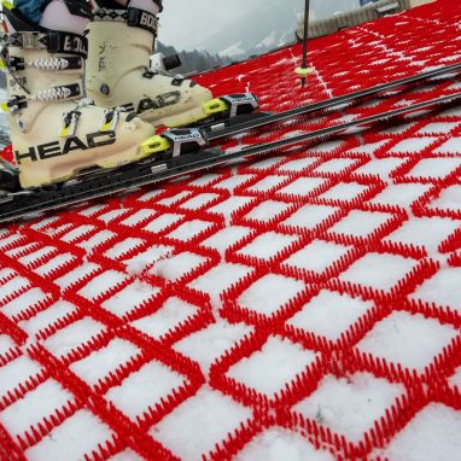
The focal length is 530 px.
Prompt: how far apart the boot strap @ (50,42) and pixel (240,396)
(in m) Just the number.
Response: 0.905

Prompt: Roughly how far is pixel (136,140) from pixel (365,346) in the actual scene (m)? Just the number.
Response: 0.767

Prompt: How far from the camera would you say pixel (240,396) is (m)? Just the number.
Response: 0.582

